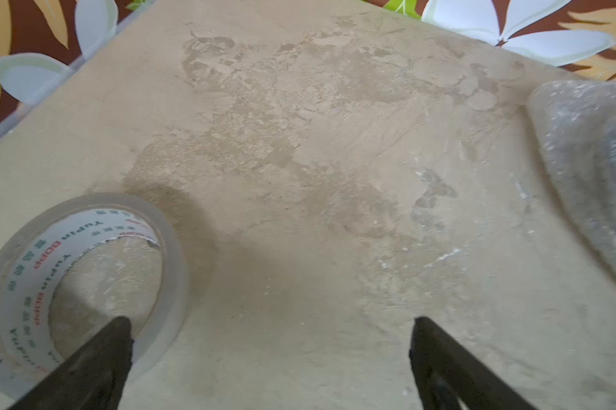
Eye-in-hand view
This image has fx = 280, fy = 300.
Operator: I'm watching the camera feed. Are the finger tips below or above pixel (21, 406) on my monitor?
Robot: above
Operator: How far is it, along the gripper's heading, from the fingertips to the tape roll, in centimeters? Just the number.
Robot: 1.8
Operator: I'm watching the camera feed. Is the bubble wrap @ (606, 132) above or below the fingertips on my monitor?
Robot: above
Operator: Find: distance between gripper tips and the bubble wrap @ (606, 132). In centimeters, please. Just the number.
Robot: 32.4
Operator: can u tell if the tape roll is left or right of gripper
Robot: left
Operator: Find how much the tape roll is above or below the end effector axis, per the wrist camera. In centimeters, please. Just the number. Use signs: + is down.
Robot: 3.9
